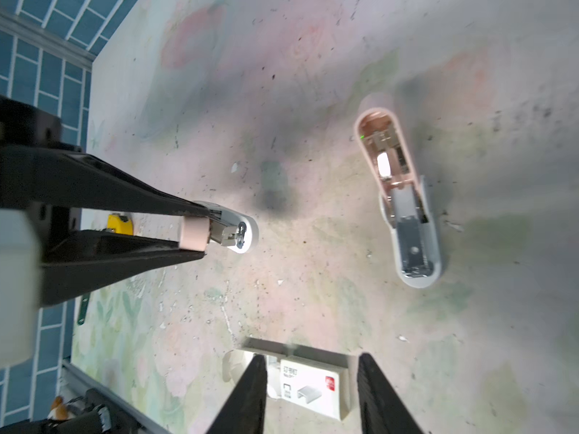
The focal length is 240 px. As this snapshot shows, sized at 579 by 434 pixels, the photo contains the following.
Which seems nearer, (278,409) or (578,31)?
(578,31)

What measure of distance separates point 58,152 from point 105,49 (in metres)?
0.737

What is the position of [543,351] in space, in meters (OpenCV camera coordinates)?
(0.135, 0.067, 0.116)

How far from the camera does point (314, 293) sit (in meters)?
0.207

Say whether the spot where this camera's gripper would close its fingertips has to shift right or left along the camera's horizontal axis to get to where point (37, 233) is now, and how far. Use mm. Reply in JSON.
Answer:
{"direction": "left", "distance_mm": 108}

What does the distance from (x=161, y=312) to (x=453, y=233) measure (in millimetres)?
379

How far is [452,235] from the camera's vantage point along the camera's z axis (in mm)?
149

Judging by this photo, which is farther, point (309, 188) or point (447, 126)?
point (309, 188)

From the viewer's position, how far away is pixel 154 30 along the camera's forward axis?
0.476m

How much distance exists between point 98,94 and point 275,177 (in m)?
0.652

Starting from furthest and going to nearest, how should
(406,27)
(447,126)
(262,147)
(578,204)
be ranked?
(262,147)
(406,27)
(447,126)
(578,204)

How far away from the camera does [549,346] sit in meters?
0.115

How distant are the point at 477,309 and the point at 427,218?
0.188 ft

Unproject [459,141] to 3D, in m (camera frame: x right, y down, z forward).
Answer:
(0.110, -0.046, 0.152)

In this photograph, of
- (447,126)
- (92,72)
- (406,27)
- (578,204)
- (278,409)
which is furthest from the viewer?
(92,72)

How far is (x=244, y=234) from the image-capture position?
18.8 cm

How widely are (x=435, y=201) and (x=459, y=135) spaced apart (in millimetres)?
42

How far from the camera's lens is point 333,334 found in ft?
0.630

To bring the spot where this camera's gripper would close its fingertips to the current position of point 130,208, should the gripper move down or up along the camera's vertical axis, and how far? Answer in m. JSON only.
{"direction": "up", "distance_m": 0.058}

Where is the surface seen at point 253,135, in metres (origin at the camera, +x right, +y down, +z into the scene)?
(-0.038, -0.083, 0.277)

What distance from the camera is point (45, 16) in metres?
0.640

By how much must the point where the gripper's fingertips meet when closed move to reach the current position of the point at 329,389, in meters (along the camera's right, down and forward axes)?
(0.023, 0.064, 0.080)

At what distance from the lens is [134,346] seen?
0.405 meters

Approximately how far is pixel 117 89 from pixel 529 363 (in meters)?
0.749

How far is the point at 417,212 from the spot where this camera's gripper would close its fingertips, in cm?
10.8

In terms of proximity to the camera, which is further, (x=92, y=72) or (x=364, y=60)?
(x=92, y=72)

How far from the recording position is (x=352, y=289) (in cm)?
18.6
